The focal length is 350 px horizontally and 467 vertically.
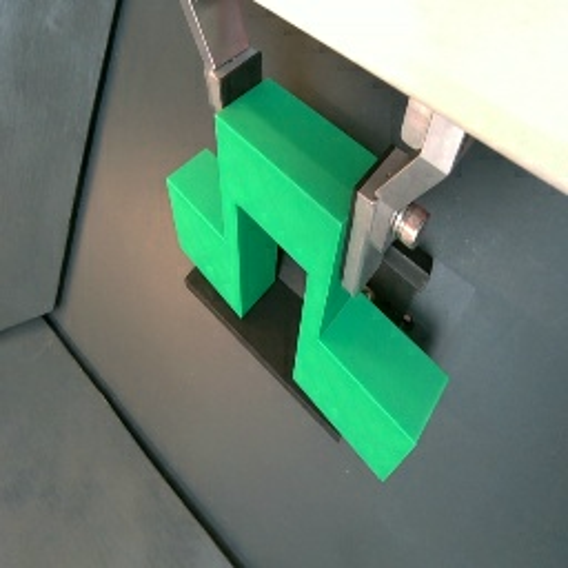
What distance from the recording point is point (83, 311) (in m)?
0.33

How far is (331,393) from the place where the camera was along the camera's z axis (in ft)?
0.53

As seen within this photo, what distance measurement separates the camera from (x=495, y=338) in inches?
7.18

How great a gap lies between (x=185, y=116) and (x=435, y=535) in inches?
10.49

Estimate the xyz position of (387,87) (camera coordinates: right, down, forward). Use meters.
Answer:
(0.060, -0.081, 0.190)

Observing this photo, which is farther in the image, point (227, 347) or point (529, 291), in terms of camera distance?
point (227, 347)

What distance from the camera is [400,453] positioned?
140mm

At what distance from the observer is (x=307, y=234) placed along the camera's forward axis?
0.12m

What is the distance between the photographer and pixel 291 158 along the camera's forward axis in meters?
0.12

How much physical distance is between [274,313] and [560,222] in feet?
0.50

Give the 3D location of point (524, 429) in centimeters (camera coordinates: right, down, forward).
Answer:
(13.1, 5.8, 18.2)

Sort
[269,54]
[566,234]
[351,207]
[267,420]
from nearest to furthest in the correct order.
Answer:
1. [351,207]
2. [566,234]
3. [269,54]
4. [267,420]

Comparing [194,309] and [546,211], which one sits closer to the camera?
[546,211]

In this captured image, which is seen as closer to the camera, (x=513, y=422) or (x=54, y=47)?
(x=513, y=422)

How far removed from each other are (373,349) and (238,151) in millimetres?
85

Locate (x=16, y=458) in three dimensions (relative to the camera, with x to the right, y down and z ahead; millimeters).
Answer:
(-228, 114, 299)

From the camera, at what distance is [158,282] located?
0.923ft

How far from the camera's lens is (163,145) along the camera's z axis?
10.31 inches

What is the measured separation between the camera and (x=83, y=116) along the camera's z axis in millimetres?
280

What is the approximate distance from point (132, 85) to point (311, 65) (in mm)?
148

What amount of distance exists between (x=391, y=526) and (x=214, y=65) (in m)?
0.22

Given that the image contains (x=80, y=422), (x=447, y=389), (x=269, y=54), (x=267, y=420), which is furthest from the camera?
(x=80, y=422)

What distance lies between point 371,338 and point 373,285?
5.0 centimetres
